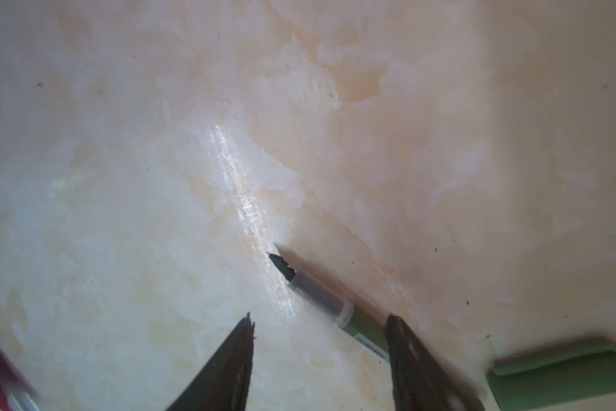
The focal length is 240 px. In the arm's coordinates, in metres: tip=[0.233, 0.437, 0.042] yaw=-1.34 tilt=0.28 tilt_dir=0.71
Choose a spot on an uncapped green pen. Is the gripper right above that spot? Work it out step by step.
Uncapped green pen: pixel (322, 297)
Where the gripper would land: (321, 299)
Error right in the picture ≈ 0.000 m
Error up in the picture ≈ 0.001 m
Picture right, in the arm's axes = (cos(yaw), sin(yaw)) = (cos(-1.34), sin(-1.34)) = (0.229, -0.973)
Picture up, in the arm's axes = (-sin(yaw), cos(yaw)) = (0.973, 0.229)
Move = error right × picture right + error up × picture up = 0.000 × (0.229, -0.973) + 0.001 × (0.973, 0.229) = (0.001, 0.000) m
Goal = tip + move = (0.233, 0.437) + (0.001, 0.000) = (0.234, 0.437) m
Length of the move = √(0.001² + 0.000²) = 0.001 m
Lined up (within 0.02 m)? 0.001 < 0.02, so yes
